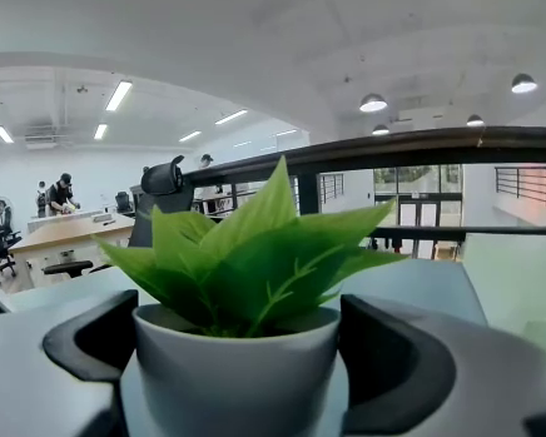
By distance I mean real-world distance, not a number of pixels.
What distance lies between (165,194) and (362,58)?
476.4 centimetres

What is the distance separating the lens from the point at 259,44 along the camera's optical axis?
8.070ft

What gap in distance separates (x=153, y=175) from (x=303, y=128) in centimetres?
442.6

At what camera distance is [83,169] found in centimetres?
401.9

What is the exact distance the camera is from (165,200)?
0.72 m

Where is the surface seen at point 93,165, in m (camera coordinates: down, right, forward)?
(-1.657, -5.749, 4.273)

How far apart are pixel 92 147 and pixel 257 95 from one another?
565.9 cm

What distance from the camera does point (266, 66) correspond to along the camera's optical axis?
2.71 metres

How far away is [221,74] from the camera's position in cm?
203.6

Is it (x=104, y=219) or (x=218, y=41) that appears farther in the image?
(x=218, y=41)

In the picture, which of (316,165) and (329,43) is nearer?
(316,165)

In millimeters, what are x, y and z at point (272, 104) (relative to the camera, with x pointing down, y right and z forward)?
(-2034, 47, 3068)

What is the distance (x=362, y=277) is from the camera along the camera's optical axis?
0.32 m

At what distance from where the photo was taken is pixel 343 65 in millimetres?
3463

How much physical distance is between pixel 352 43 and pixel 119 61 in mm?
3955

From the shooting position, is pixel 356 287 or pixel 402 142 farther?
pixel 402 142

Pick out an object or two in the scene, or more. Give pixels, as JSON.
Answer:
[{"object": "pot", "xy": [237, 371]}]

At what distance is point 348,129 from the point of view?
611.6 centimetres
